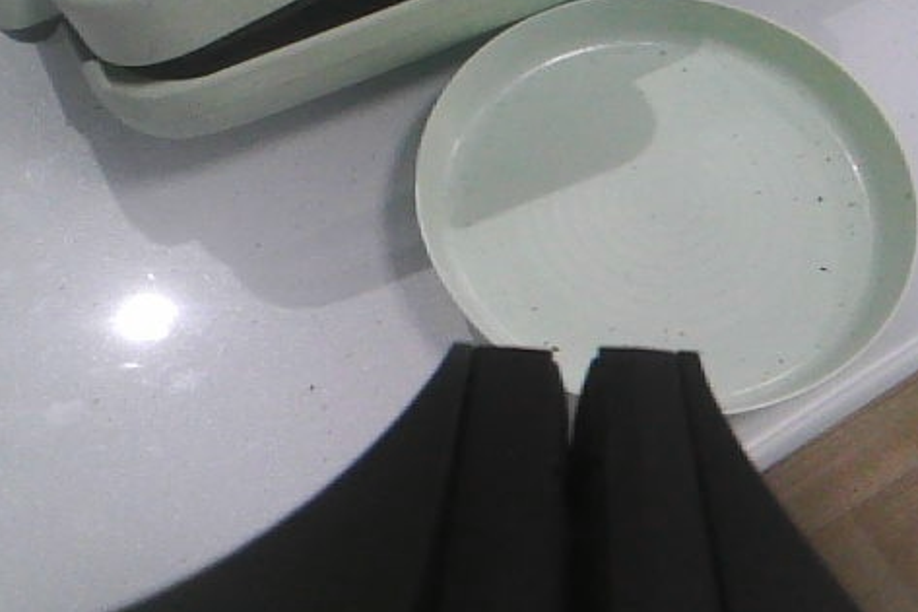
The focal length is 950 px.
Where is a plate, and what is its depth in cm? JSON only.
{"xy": [649, 170], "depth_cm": 37.0}
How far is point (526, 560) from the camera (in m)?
0.078
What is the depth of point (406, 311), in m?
0.336
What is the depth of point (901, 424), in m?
1.141
